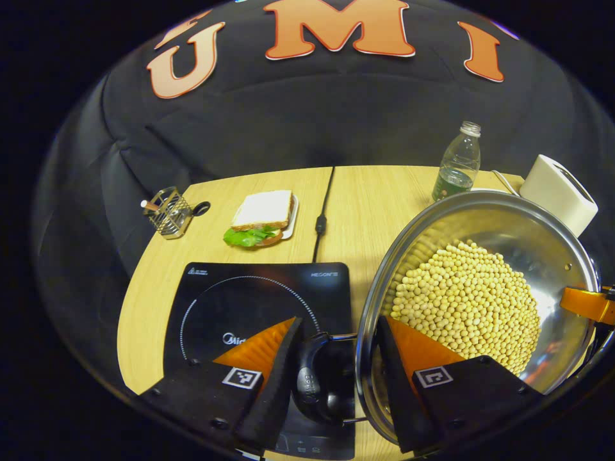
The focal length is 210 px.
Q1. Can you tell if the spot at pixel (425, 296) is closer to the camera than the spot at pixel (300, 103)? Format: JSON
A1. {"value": true}

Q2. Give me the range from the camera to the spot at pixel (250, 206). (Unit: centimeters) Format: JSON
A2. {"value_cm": 37.9}

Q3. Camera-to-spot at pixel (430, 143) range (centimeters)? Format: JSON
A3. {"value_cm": 43.7}

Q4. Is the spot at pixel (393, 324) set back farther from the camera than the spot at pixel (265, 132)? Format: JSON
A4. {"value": false}

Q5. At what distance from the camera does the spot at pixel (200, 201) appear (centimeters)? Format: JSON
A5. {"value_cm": 50.2}

